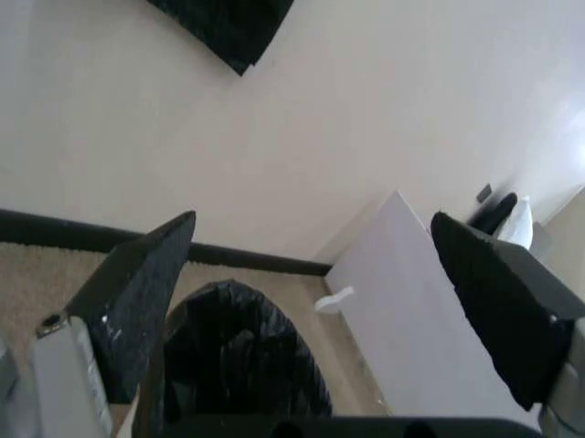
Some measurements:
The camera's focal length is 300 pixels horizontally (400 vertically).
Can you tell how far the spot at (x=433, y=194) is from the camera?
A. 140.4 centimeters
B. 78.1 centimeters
A.
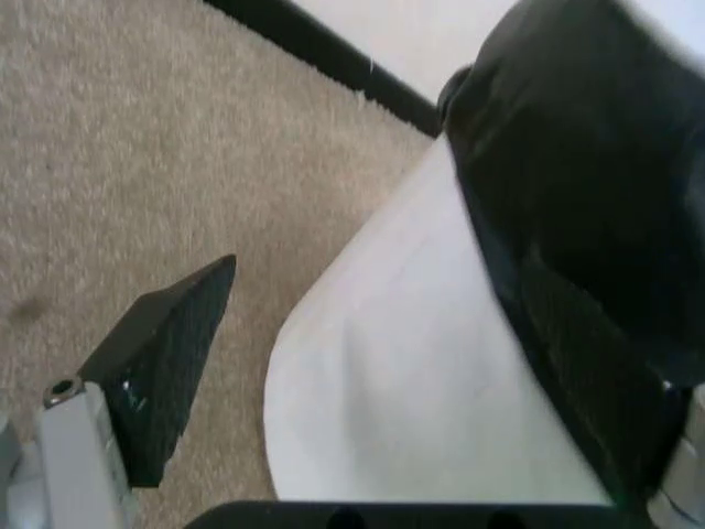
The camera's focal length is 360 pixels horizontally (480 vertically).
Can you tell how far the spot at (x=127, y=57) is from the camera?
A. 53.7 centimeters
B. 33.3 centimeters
B.
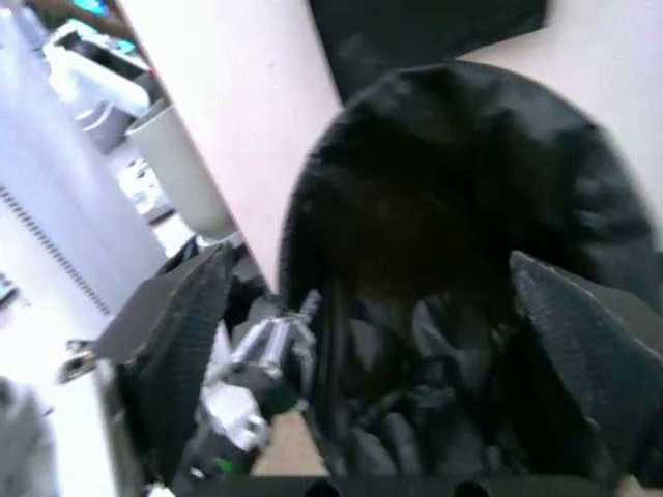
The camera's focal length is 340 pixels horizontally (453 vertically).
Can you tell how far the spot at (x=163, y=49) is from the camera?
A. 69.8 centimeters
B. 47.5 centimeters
A.
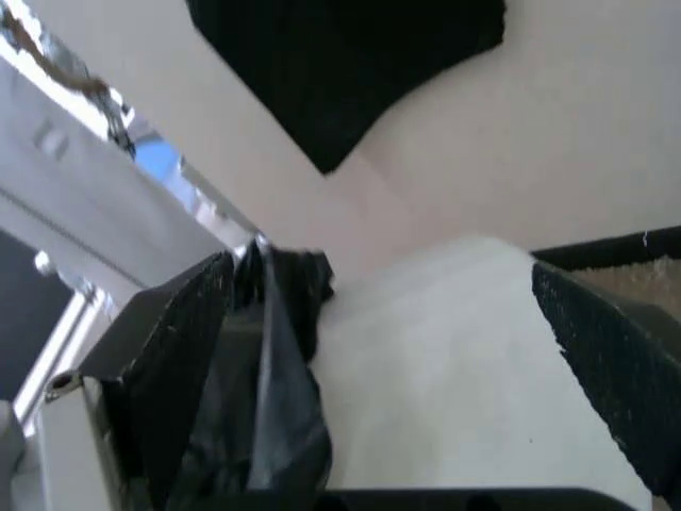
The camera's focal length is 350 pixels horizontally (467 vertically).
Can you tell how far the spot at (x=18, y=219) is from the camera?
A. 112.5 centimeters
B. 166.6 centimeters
A.
